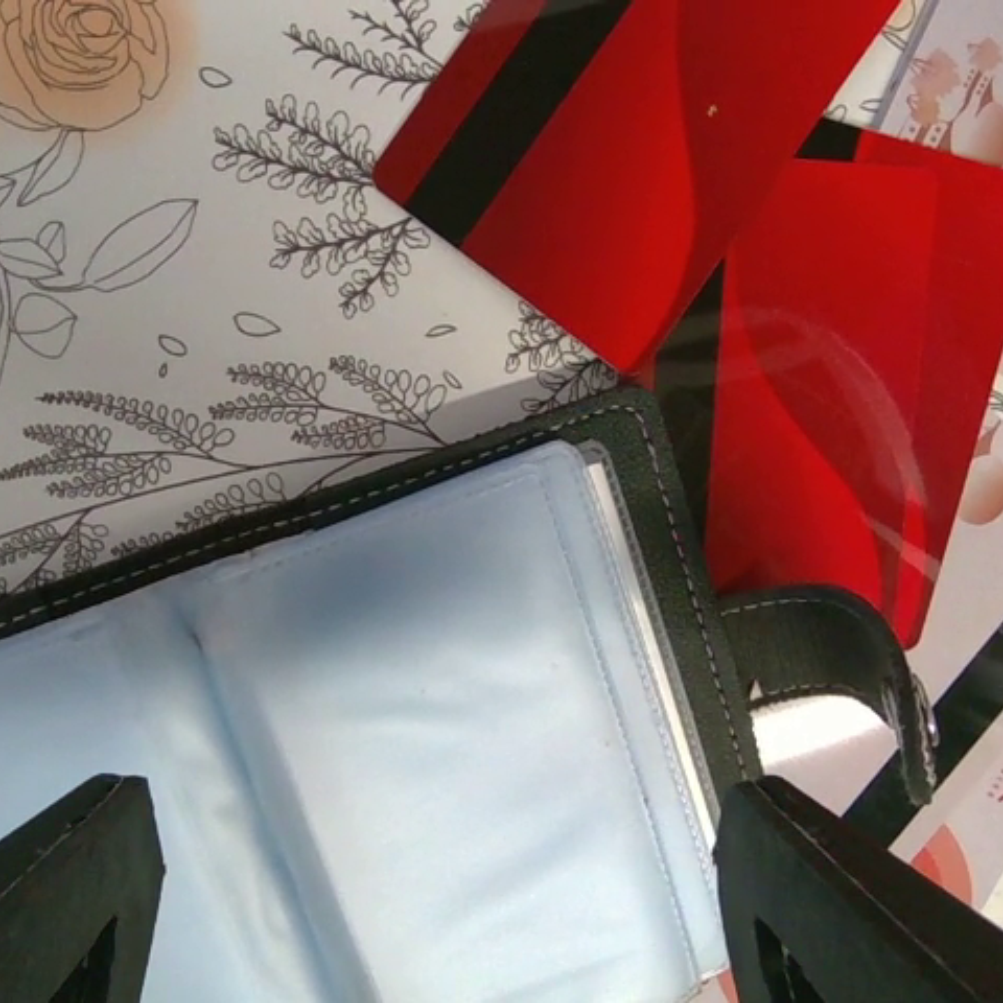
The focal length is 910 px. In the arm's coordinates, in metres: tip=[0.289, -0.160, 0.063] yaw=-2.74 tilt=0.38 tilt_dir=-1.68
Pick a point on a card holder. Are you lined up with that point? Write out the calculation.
Card holder: at (437, 742)
Going straight down, the gripper lands at: (388, 693)
Offset right in the image ~ 0.007 m
Offset up in the image ~ -0.009 m
Image right, in the arm's axes = (cos(yaw), sin(yaw)) = (cos(-2.74), sin(-2.74)) = (-0.920, -0.391)
Image up, in the arm's axes = (-sin(yaw), cos(yaw)) = (0.391, -0.920)
Move = offset right * image right + offset up * image up = 0.007 * (-0.920, -0.391) + (-0.009) * (0.391, -0.920) = (-0.010, 0.006) m
Goal = tip + move = (0.289, -0.160) + (-0.010, 0.006) = (0.279, -0.154) m
Length of the move = sqrt((-0.010)**2 + 0.006**2) = 0.012 m
Lined up (within 0.02 m)? 0.012 < 0.02, so yes
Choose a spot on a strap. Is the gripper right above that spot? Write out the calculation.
Strap: at (811, 642)
Going straight down, the gripper lands at: (388, 693)
Offset right in the image ~ 0.073 m
Offset up in the image ~ 0.003 m
Image right, in the arm's axes = (cos(yaw), sin(yaw)) = (cos(-2.74), sin(-2.74)) = (-0.920, -0.391)
Image up, in the arm's axes = (-sin(yaw), cos(yaw)) = (0.391, -0.920)
Move = offset right * image right + offset up * image up = 0.073 * (-0.920, -0.391) + 0.003 * (0.391, -0.920) = (-0.066, -0.031) m
Goal = tip + move = (0.289, -0.160) + (-0.066, -0.031) = (0.223, -0.191) m
Length of the move = sqrt((-0.066)**2 + (-0.031)**2) = 0.073 m
Lined up (within 0.02 m)? 0.073 >= 0.02, so no
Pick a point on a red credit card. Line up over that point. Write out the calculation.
Red credit card: at (596, 141)
Going straight down, the gripper lands at: (388, 693)
Offset right in the image ~ 0.036 m
Offset up in the image ~ 0.086 m
Image right, in the arm's axes = (cos(yaw), sin(yaw)) = (cos(-2.74), sin(-2.74)) = (-0.920, -0.391)
Image up, in the arm's axes = (-sin(yaw), cos(yaw)) = (0.391, -0.920)
Move = offset right * image right + offset up * image up = 0.036 * (-0.920, -0.391) + 0.086 * (0.391, -0.920) = (0.001, -0.093) m
Goal = tip + move = (0.289, -0.160) + (0.001, -0.093) = (0.290, -0.253) m
Length of the move = sqrt(0.001**2 + (-0.093)**2) = 0.093 m
Already lined up (within 0.02 m)? 0.093 >= 0.02, so no
